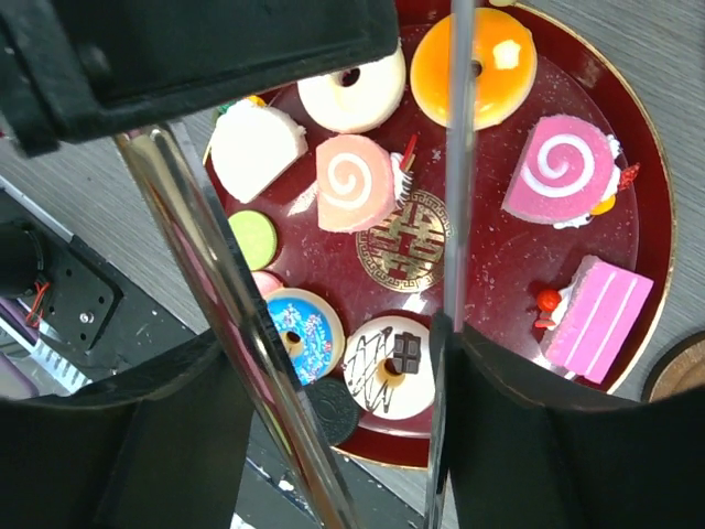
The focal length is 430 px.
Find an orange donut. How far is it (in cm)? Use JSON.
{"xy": [474, 66], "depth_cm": 24.9}
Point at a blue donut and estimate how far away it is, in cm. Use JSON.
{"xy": [300, 332], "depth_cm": 27.9}
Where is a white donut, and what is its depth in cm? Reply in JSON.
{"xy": [353, 94], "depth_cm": 26.1}
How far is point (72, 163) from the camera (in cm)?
36.4
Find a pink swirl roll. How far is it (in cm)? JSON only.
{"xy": [358, 182], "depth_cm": 26.0}
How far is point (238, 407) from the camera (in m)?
0.12
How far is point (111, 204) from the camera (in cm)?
35.7
